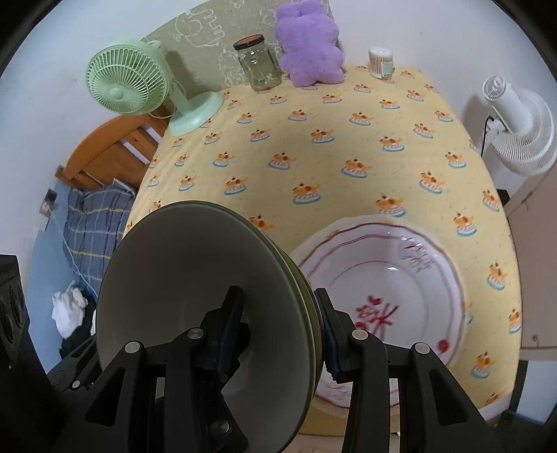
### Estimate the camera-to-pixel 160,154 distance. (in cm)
The depth is 45.3 cm.

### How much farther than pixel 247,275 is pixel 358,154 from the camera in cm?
About 18.6 cm further away.

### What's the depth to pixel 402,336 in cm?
I'd estimate 17.1 cm.

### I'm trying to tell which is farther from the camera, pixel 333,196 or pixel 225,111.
The farther one is pixel 225,111.

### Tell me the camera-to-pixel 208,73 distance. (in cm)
44.7 cm, roughly.

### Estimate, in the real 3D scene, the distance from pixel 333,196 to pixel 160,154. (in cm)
My estimate is 43.8 cm.

